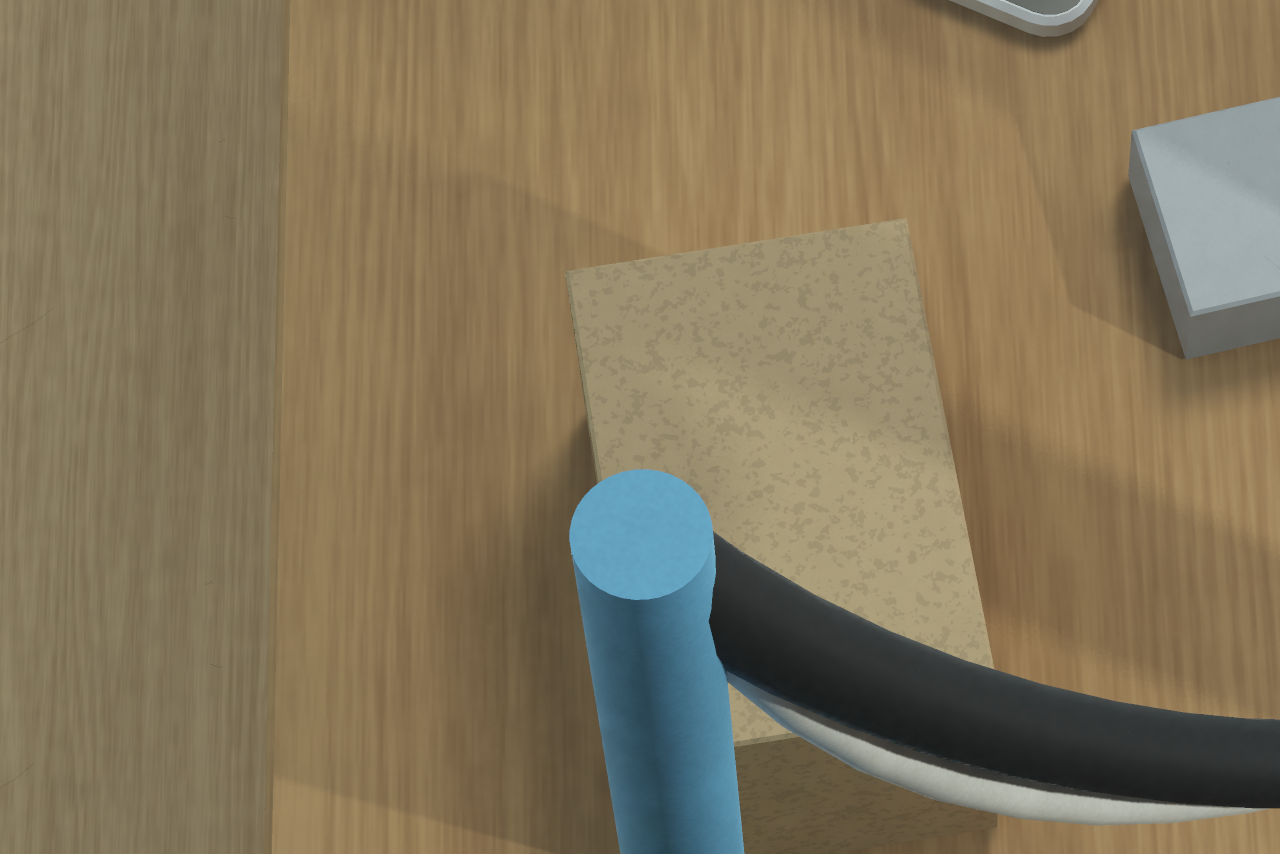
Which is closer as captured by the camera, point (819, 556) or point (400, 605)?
point (819, 556)

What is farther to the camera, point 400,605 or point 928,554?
point 400,605

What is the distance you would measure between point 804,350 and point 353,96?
16.0cm

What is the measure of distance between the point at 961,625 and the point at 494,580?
0.13 meters

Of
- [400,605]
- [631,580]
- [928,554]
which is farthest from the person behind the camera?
[400,605]

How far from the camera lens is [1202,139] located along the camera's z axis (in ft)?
3.50

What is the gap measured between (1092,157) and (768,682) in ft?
1.65

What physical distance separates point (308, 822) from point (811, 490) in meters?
0.14

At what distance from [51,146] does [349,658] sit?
0.81 meters

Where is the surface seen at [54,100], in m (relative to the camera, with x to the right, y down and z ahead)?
(-0.221, -0.123, 1.837)

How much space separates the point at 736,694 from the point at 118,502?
0.82m

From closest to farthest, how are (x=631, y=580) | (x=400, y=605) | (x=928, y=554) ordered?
1. (x=631, y=580)
2. (x=928, y=554)
3. (x=400, y=605)

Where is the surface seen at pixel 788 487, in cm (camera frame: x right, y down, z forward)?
(3.0, 1.2, 98.4)

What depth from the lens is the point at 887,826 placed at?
3.320 ft

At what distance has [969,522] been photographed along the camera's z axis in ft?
3.46

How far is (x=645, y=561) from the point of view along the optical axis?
22.22 inches

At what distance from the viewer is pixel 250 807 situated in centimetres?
170.8

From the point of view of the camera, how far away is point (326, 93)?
110.9cm

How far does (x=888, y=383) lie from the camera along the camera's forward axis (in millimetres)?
992

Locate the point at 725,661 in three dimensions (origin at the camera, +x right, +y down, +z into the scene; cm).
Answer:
(1.0, 2.9, 59.3)

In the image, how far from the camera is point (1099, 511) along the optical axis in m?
1.05

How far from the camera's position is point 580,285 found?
3.301 ft
